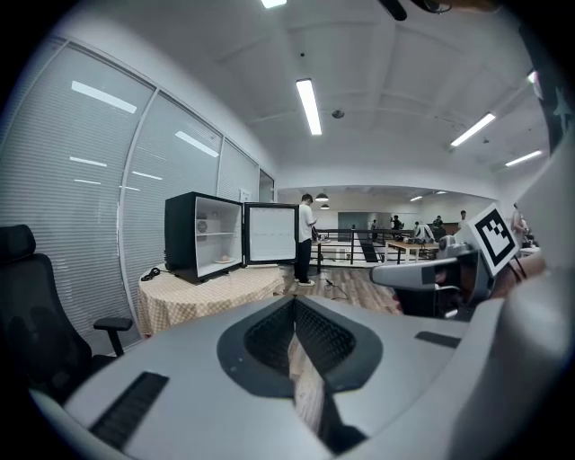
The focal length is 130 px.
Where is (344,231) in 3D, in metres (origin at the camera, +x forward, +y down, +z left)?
(3.745, 0.035, -1.591)

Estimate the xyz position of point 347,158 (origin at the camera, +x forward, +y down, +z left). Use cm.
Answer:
(305.7, -181.3, -146.7)

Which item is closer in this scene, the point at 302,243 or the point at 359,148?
the point at 302,243

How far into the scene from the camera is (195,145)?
49.31 inches

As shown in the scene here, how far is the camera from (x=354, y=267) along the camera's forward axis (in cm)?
327.0

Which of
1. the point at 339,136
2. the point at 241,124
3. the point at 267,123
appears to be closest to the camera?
the point at 241,124

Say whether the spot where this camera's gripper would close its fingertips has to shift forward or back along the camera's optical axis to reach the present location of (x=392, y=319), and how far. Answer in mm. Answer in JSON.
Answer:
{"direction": "back", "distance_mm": 52}

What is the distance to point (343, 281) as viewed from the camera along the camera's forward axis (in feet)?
7.91

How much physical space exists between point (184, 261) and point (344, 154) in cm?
377.7

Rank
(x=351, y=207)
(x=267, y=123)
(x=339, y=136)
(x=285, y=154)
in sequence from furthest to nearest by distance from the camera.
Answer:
(x=351, y=207) → (x=285, y=154) → (x=339, y=136) → (x=267, y=123)

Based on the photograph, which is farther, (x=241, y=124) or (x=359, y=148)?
(x=359, y=148)

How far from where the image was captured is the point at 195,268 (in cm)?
60.4

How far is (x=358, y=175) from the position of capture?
3.04m

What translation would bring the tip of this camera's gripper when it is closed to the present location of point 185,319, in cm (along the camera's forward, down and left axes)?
(32.0, 32.4, 44.5)

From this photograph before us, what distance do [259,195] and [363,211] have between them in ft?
11.17

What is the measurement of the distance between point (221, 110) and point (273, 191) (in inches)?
91.31

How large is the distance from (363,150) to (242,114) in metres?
2.88

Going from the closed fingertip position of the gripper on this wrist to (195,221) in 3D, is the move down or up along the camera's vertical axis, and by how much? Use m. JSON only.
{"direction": "up", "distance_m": 0.098}

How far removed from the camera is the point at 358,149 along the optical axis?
2.93m

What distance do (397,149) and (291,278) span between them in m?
4.05

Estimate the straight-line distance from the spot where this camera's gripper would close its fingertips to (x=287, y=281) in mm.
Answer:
2526

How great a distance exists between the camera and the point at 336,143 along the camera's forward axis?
3071 mm

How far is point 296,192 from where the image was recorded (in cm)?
413.2

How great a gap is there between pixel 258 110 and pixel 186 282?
10.646ft

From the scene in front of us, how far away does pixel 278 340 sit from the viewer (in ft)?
0.27

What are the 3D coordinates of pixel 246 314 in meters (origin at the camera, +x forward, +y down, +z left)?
(0.076, 0.054, 0.027)

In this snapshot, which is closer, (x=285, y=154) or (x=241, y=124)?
(x=241, y=124)
